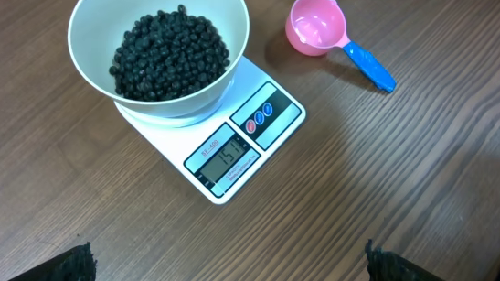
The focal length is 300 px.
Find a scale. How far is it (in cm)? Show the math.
Position in the image: (218, 143)
Endpoints: (167, 157), (256, 65)
Span in the image = sqrt((256 - 167)^2 + (157 - 65)^2) = 128 px
Actual span ≈ 15.0 cm
Distance from the camera = focal length * actual span / span in the image = 300 * 15.0 / 128 = 35.2 cm
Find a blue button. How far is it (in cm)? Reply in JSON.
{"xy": [267, 108], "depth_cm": 34.0}
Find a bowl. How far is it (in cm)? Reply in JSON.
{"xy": [106, 12], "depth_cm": 30.5}
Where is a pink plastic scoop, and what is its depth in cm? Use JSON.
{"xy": [315, 20], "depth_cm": 38.4}
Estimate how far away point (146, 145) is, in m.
0.35
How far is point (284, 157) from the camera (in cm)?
34.5
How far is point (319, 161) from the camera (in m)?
0.34
